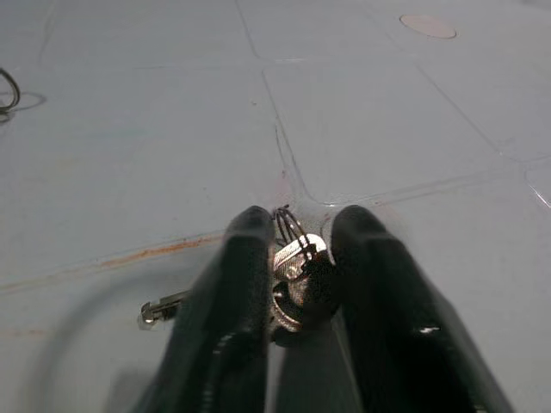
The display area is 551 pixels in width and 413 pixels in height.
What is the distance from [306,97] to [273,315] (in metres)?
0.113

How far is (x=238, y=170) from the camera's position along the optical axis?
0.132m

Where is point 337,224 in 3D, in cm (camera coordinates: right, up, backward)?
(1.8, -0.7, -10.5)

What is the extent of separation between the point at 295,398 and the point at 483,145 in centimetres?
14.6

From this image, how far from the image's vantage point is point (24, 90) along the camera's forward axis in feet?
0.483

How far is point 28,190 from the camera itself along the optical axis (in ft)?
0.374

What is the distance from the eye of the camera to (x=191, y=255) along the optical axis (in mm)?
105

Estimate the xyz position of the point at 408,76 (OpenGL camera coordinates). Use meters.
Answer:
(0.079, 0.075, -0.209)

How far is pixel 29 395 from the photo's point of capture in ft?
0.250

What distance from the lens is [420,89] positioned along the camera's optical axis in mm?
199

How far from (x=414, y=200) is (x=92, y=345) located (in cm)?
11.5

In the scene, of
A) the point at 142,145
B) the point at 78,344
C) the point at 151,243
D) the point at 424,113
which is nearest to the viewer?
the point at 78,344

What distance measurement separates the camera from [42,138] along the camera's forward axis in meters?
0.130

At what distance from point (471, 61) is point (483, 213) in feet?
0.503

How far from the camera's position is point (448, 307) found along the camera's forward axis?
0.102m

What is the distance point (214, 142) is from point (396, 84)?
0.117 meters

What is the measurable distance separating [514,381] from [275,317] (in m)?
0.064

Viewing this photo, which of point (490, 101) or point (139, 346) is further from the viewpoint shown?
point (490, 101)

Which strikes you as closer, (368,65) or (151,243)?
(151,243)

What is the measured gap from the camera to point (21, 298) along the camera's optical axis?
0.091 metres

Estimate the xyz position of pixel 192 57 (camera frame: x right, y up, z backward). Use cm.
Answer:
(-4.5, 7.7, -18.7)

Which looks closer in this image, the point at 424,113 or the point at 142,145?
the point at 142,145

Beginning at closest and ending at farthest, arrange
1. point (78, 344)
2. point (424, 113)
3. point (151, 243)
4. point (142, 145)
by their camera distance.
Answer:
1. point (78, 344)
2. point (151, 243)
3. point (142, 145)
4. point (424, 113)
